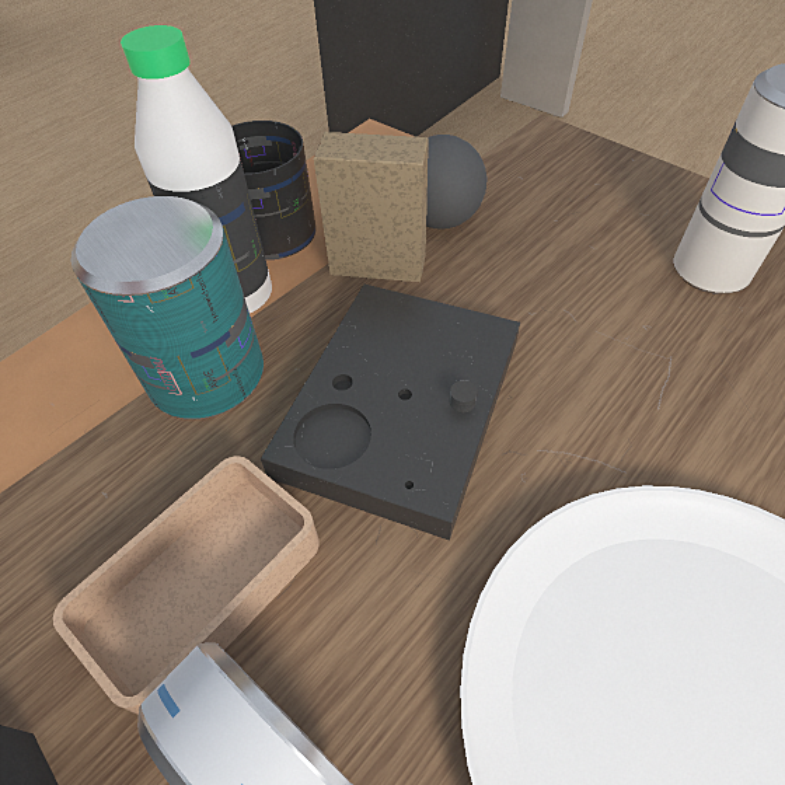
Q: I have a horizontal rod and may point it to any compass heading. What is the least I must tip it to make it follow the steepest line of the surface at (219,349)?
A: 90 degrees.
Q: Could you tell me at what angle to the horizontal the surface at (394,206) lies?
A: 90 degrees.
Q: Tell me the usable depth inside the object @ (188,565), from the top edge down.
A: 22 millimeters.
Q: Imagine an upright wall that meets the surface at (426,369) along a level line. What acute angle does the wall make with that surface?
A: 90 degrees.
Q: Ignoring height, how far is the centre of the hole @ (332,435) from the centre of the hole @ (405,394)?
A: 48 millimeters.
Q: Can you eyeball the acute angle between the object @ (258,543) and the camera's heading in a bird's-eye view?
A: 42 degrees.
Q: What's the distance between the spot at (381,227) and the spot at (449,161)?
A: 71 millimeters.
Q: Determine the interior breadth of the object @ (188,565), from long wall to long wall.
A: 56 millimeters.
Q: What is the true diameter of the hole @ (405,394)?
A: 8 millimeters.
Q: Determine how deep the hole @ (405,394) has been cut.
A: 5 millimeters.
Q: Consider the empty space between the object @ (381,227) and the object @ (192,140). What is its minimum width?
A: 43 millimeters.
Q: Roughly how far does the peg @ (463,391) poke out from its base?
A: 10 millimeters.
